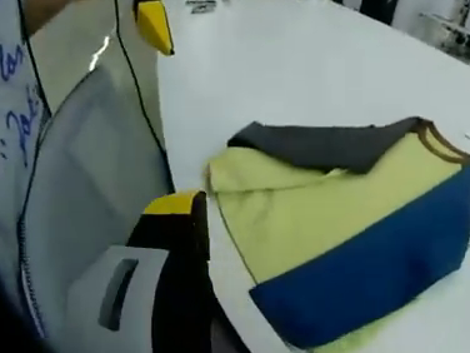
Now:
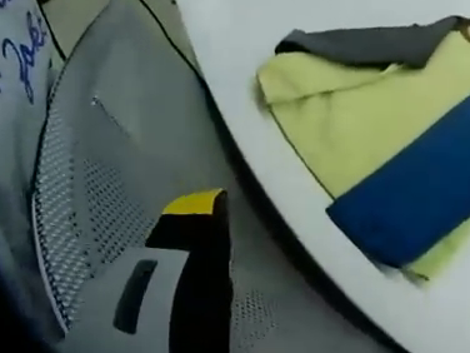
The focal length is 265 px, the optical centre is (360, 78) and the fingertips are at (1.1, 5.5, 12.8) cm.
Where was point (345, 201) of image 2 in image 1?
[267, 287]
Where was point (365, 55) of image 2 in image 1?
[311, 158]
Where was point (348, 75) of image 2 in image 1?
[292, 175]
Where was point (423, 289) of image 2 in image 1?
out of view
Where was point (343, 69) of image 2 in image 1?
[288, 169]
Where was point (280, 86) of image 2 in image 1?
[227, 179]
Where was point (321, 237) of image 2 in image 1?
[242, 311]
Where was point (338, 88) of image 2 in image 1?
[279, 187]
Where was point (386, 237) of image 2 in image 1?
[302, 322]
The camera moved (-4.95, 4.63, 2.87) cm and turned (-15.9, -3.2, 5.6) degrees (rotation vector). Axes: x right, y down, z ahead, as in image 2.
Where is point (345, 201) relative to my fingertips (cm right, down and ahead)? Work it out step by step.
Same point in image 1: (267, 287)
Lens distortion: too large to triangulate
Depth by eye ≈ 21.6 cm
Right of the camera ≈ -1.3 cm
Down from the camera ≈ 10.9 cm
From the fingertips = (right, down, depth) − fingertips = (-1.3, 10.9, 21.6) − (1.1, 5.5, 12.8) = (-2.4, 5.4, 8.8) cm
Is that point where the fingertips would close? no
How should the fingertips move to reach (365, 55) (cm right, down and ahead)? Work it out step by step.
Same point in image 1: (311, 158)
Lens distortion: small
Without the rotation = (311, 158) rotated by (15.9, 3.2, -5.6) degrees = (332, 85)
Parallax in x = 332 − 365 = -33 px
Pixels from centre = 332 − 360 = -28 px
Depth = (focal length × move right − pixels from centre × move ahead) / parallax = (265 × (-4.95) − (-28) × 2.87) / (-33) = (-1311.75 − (-80.36)) / (-33) = -1231.39 / (-33) = 37.3 cm
Right of the camera = (x − centre x) × depth / focal length = (365 − 360) × 37.3 / 265 = 0.7 cm
Down from the camera = (y − centre y) × depth / focal length = (55 − 78) × 37.3 / 265 = -3.2 cm
From the fingertips = (right, down, depth) − fingertips = (0.7, -3.2, 37.3) − (1.1, 5.5, 12.8) = (-0.4, -8.7, 24.5) cm
Is that point where the fingertips would close? no
